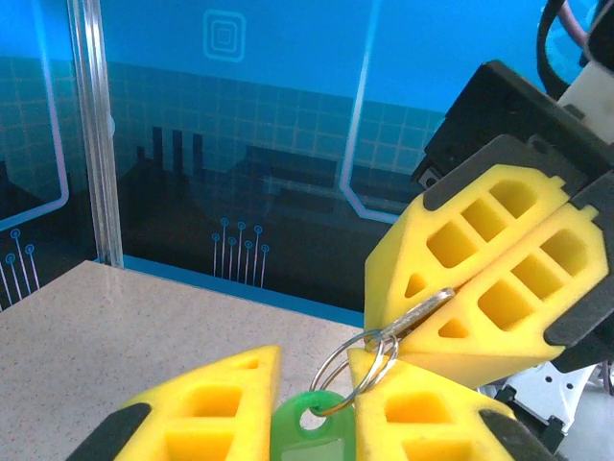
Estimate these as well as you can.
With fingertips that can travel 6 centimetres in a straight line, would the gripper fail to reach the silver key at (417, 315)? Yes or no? no
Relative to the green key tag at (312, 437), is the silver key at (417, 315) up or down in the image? up
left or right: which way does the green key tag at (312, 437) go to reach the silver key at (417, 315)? right
